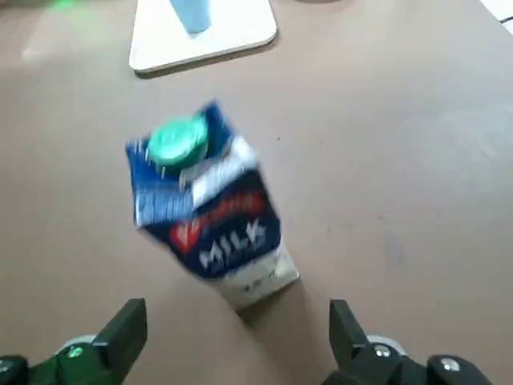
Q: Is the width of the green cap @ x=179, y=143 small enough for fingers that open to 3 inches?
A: yes
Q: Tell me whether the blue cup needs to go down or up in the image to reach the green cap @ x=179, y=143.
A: down
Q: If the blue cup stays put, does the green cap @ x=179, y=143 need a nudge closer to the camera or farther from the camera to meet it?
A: farther
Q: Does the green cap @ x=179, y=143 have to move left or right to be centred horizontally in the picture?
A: right
